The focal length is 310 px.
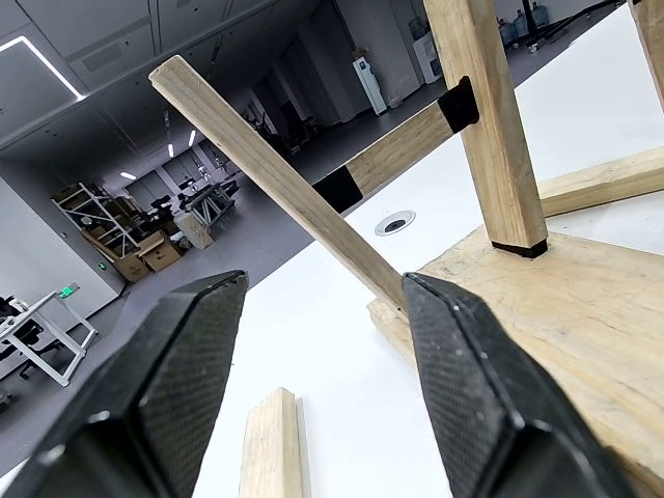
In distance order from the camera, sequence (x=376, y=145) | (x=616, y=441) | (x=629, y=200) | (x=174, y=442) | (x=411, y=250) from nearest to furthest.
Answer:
(x=174, y=442) < (x=616, y=441) < (x=376, y=145) < (x=629, y=200) < (x=411, y=250)

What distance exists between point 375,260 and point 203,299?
0.136m

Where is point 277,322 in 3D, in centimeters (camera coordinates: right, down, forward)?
(-6.5, 6.8, 37.4)

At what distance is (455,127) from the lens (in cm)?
20.4

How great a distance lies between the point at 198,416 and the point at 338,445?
167 millimetres

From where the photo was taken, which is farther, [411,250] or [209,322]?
[411,250]

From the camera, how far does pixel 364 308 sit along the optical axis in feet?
1.021

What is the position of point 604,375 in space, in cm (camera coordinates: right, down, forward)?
(12.0, 4.8, 13.8)

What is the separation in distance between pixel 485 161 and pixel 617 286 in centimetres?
10.6

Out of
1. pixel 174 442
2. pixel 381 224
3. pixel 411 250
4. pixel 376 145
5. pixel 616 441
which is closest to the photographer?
pixel 174 442

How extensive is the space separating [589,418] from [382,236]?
0.313 meters

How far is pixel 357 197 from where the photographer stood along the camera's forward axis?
199mm

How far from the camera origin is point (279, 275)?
19.04 inches

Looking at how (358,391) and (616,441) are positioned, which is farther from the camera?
(358,391)

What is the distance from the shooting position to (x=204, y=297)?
0.244 ft

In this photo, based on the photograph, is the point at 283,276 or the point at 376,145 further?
the point at 283,276

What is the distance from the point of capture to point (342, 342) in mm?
287

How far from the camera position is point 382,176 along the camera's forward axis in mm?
201

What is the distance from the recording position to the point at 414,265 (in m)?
0.329

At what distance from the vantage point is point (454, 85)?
207 mm

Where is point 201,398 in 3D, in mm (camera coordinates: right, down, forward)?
(-29, 30, 71)

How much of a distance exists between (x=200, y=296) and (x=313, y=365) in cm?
22.4

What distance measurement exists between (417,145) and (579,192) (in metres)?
0.157
